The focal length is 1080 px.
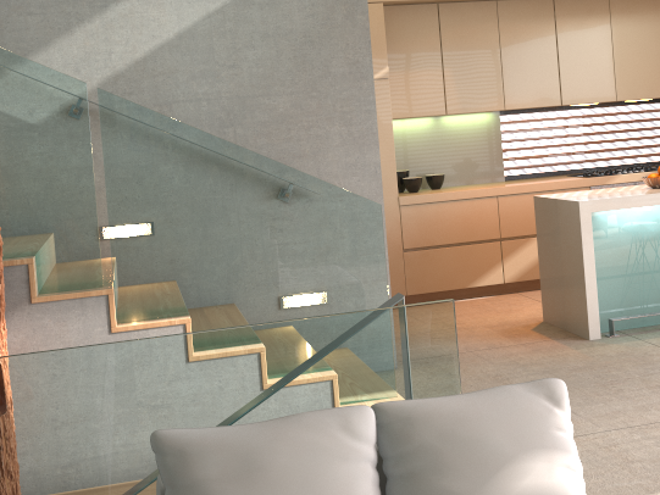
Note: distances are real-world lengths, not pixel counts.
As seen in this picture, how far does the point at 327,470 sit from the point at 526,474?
1.45ft

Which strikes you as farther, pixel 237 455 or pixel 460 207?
pixel 460 207

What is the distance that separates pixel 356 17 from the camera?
21.2 ft

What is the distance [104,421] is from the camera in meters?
2.96

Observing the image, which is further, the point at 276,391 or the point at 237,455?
the point at 276,391

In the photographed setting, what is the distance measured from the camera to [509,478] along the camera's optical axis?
242 centimetres

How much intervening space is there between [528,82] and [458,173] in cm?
102

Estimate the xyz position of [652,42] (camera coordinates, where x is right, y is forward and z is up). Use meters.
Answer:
(2.85, 9.24, 1.81)

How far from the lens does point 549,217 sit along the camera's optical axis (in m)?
7.36

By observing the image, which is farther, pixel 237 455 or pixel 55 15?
pixel 55 15

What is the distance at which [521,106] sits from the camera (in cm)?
906

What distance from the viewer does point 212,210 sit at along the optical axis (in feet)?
16.7

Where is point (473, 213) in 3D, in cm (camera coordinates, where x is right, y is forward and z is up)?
(118, 884, 27)

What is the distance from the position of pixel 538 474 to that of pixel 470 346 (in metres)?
4.69

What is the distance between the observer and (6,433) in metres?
2.92

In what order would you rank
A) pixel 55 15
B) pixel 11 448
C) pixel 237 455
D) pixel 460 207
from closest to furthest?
pixel 237 455, pixel 11 448, pixel 55 15, pixel 460 207

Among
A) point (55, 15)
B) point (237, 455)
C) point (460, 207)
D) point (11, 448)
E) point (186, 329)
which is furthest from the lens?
point (460, 207)

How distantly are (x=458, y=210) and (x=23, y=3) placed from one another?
4008 mm

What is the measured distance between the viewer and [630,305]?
281 inches

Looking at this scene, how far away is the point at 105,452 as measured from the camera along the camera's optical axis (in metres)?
2.97

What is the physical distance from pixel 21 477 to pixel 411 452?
1098 millimetres

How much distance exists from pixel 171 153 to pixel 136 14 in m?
1.55

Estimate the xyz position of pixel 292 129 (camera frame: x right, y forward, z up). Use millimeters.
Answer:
(-225, 6446, 703)
